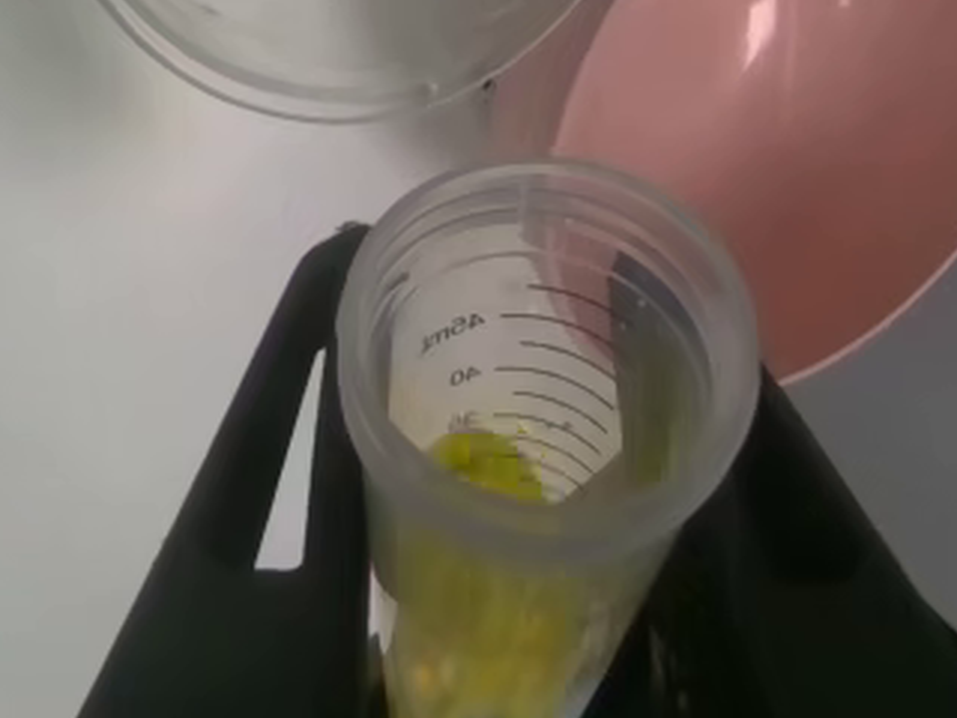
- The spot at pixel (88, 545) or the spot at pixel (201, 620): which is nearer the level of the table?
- the spot at pixel (88, 545)
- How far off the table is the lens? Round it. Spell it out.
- twenty-two centimetres
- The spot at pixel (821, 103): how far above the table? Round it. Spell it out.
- three centimetres
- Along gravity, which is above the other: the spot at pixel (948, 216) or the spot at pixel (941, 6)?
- the spot at pixel (948, 216)
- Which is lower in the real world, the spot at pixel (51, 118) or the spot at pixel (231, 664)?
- the spot at pixel (51, 118)
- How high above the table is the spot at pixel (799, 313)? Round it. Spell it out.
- six centimetres
